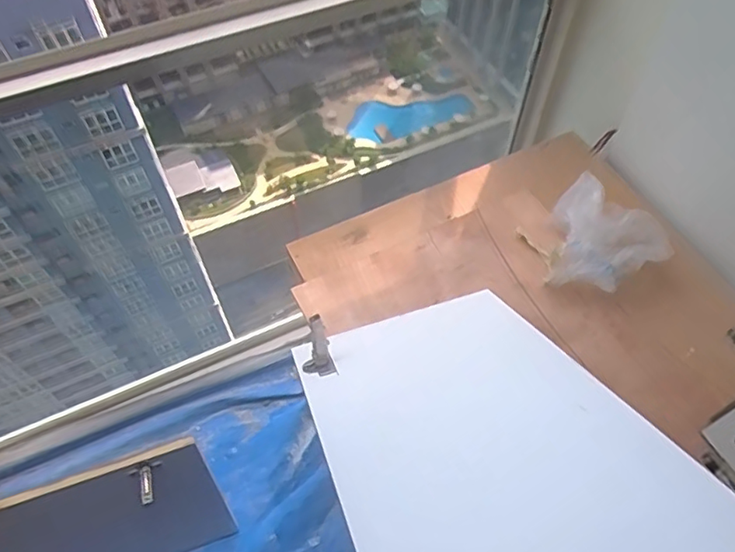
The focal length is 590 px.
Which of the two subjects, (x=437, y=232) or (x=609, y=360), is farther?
(x=437, y=232)

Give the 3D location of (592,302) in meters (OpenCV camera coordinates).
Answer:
(0.347, 0.041, 0.903)

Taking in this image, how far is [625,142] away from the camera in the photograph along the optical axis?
1.090 m

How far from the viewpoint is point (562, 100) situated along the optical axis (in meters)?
1.190

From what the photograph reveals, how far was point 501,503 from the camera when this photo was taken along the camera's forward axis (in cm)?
69.8

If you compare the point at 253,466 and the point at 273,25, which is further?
the point at 253,466

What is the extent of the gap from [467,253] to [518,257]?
0.082 m

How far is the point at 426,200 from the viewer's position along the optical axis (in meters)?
1.038

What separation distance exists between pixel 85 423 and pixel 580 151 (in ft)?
4.246

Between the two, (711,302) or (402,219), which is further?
(402,219)

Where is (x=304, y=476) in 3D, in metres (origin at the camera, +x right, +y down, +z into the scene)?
(-0.149, 0.479, 1.397)

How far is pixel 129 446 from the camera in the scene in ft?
4.739

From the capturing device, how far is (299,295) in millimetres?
918

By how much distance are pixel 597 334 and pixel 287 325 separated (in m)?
0.863

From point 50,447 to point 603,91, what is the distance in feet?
4.814

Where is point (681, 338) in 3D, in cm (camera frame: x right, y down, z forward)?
(46.8, 9.3, 87.1)

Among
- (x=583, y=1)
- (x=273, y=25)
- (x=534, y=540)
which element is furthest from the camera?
(x=583, y=1)

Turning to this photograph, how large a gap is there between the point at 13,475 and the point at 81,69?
105.5 centimetres

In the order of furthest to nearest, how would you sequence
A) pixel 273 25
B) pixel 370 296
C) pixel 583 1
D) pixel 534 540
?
pixel 583 1 → pixel 370 296 → pixel 273 25 → pixel 534 540

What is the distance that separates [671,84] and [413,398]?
0.709 meters

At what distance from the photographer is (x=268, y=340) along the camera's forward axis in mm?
1542

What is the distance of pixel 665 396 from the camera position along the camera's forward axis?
32.74 inches

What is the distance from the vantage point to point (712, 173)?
39.41 inches
